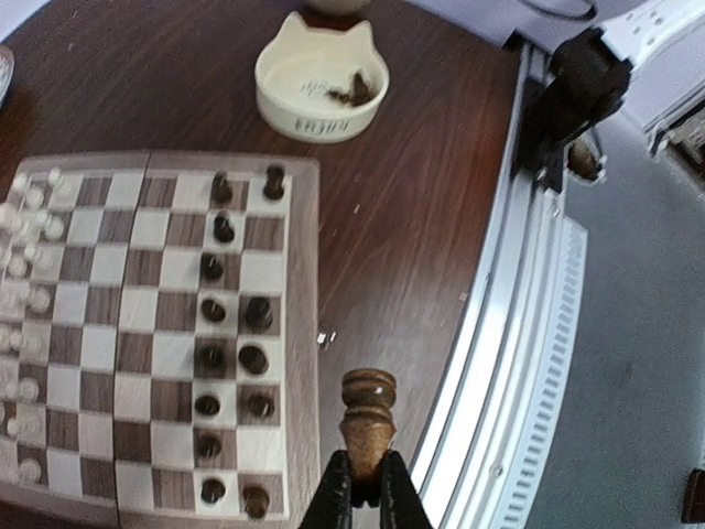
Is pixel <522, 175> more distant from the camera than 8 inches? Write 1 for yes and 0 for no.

1

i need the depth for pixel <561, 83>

I'd say 12.9 inches.

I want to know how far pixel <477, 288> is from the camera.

That's 12.6 inches.

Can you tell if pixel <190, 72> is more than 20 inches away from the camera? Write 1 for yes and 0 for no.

0

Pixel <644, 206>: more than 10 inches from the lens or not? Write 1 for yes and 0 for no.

1

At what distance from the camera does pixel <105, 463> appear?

7.4 inches or so.

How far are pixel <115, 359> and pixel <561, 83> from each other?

About 19.0 inches, straight-line.

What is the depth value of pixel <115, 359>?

That's 8.3 inches.

